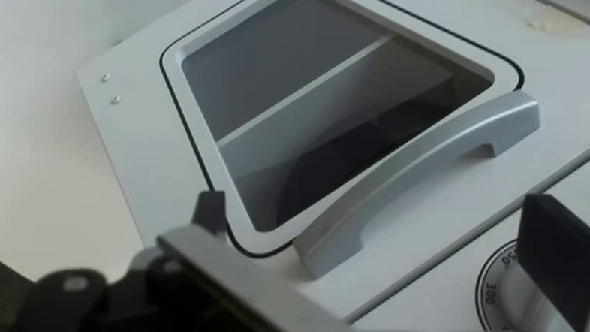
**Tell me the distance from the viewpoint to the curved silver-grey oven handle near (418, 167).**
~0.232 meters

**what depth is the spot at pixel (72, 58) at**
~0.529 meters

**Find the depth of the spot at pixel (544, 173).**
~0.242 meters

**Need depth of the spot at pixel (504, 198) from the camera.**
~0.241 meters

